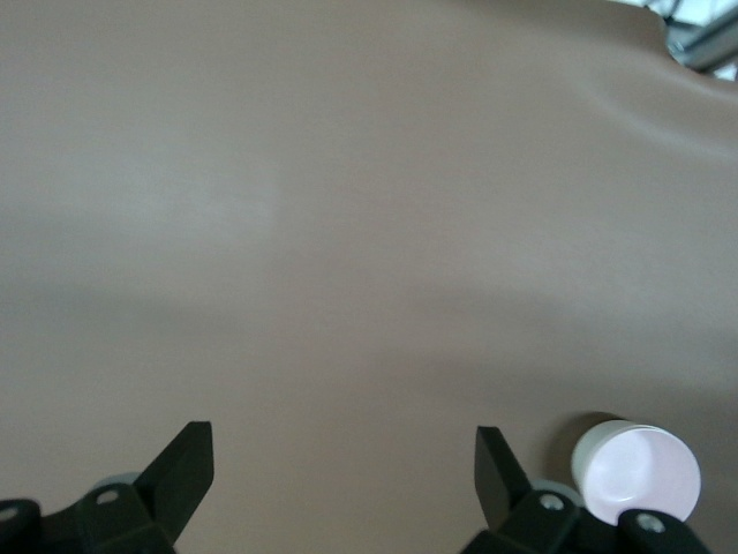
move to the white bowl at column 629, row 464 in tool frame:
28.1 centimetres right, 15.7 centimetres down, 29.2 centimetres forward
